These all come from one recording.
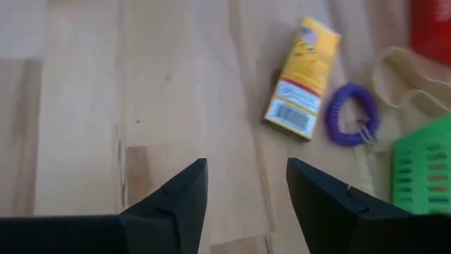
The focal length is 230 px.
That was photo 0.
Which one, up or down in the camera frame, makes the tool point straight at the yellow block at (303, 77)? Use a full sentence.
To aim directly at the yellow block at (303, 77), the end effector must shift, in its own camera frame, up.
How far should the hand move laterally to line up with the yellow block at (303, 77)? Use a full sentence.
The left/right gap between the gripper fingers and the yellow block at (303, 77) measures 43 millimetres right.
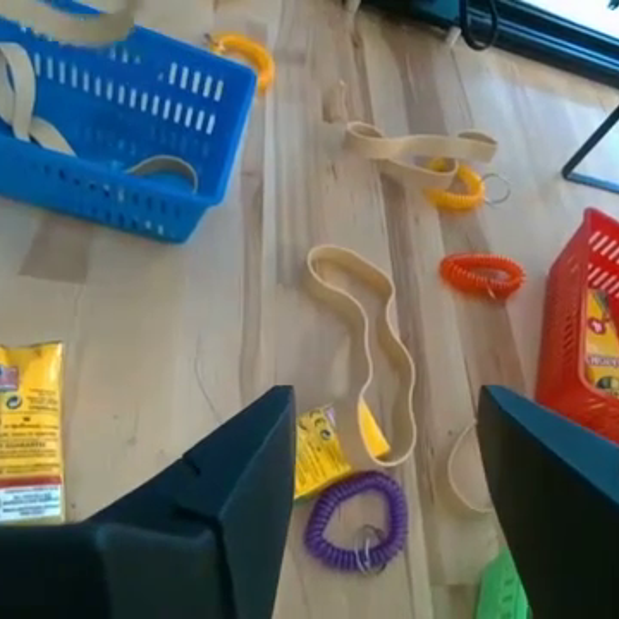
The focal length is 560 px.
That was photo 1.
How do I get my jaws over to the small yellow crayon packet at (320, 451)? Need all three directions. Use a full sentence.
To touch the small yellow crayon packet at (320, 451), the robot must shift its gripper 24 millimetres left, 107 millimetres down and 137 millimetres forward.
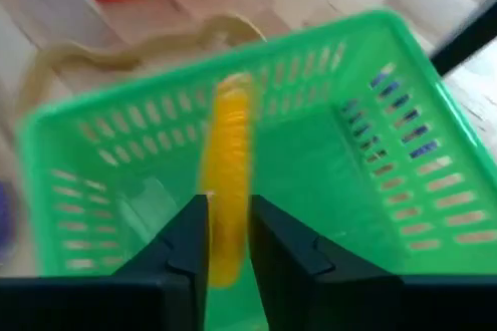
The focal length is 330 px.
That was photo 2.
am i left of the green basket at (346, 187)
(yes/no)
Yes
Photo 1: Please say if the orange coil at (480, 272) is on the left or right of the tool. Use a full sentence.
To center on the orange coil at (480, 272), the arm must translate right.
